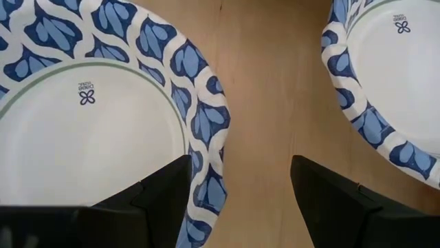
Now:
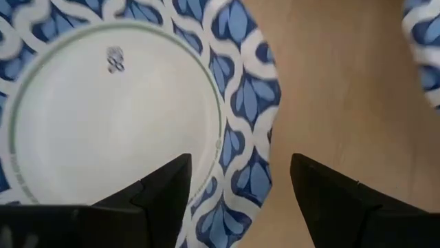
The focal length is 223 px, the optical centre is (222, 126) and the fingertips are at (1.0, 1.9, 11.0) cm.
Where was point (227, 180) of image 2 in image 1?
[191, 194]
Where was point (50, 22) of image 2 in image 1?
[23, 63]
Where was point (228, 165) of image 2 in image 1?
[190, 182]
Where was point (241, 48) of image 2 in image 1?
[195, 82]
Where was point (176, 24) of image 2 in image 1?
[141, 62]
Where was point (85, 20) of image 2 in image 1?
[57, 60]
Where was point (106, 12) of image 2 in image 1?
[77, 53]
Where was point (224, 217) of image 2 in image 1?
[187, 226]
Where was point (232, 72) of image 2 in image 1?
[189, 102]
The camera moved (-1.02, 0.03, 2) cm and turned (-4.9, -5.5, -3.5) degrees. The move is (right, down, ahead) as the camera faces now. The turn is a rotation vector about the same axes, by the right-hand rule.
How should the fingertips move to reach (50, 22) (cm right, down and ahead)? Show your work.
Match in image 1: (23, 63)
Lens distortion: small
Without the rotation = (23, 63) rotated by (4.9, 5.5, 3.5) degrees = (58, 37)
Parallax in y = 37 - 22 = 15 px
Pixels from centre = 37 - 126 = -89 px
Depth = (focal length · move down - pixels from centre · move ahead) / parallax = (223 · 0.03 - (-89) · 2) / 15 = (6.69 - (-178)) / 15 = 184.69 / 15 = 12.3 cm
Right of the camera = (x - centre x) · depth / focal length = (50 - 222) · 12.3 / 223 = -9.5 cm
Down from the camera = (y - centre y) · depth / focal length = (22 - 126) · 12.3 / 223 = -5.7 cm
Offset = (right, down, depth) - fingertips = (-9.5, -5.7, 12.3) - (1.0, 1.9, 11.0) = (-10.5, -7.6, 1.3) cm
Would the fingertips close on that exact spot? no
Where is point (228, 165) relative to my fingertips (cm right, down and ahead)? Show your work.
Match in image 1: (190, 182)
Lens distortion: small
Without the rotation = (190, 182) rotated by (4.9, 5.5, 3.5) degrees = (209, 160)
Parallax in x = 209 - 228 = -19 px
Pixels from centre = 209 - 222 = -13 px
Depth = (focal length · move right - pixels from centre · move ahead) / parallax = (223 · (-1.02) - (-13) · 2) / (-19) = (-227.46 - (-26)) / (-19) = -201.46 / (-19) = 10.6 cm
Right of the camera = (x - centre x) · depth / focal length = (228 - 222) · 10.6 / 223 = 0.3 cm
Down from the camera = (y - centre y) · depth / focal length = (165 - 126) · 10.6 / 223 = 1.9 cm
Offset = (right, down, depth) - fingertips = (0.3, 1.9, 10.6) - (1.0, 1.9, 11.0) = (-0.7, 0.0, -0.4) cm
Would the fingertips close on that exact spot? yes
